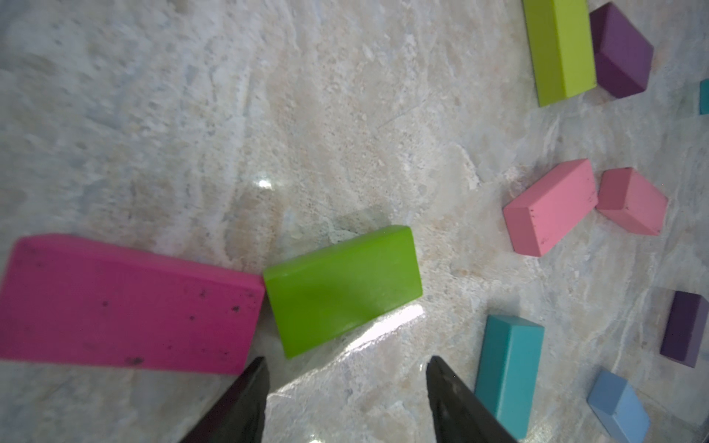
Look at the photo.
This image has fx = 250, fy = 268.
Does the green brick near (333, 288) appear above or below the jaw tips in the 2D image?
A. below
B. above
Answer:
B
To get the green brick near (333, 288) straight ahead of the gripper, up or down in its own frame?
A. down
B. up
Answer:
B
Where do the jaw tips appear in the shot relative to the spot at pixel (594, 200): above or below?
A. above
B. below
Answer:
B
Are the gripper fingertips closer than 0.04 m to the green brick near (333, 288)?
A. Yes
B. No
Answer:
A
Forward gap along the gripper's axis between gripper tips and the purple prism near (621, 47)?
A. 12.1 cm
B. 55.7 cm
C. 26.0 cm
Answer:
A
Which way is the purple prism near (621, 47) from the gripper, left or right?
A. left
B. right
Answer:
B
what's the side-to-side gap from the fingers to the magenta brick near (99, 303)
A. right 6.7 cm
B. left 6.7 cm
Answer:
B
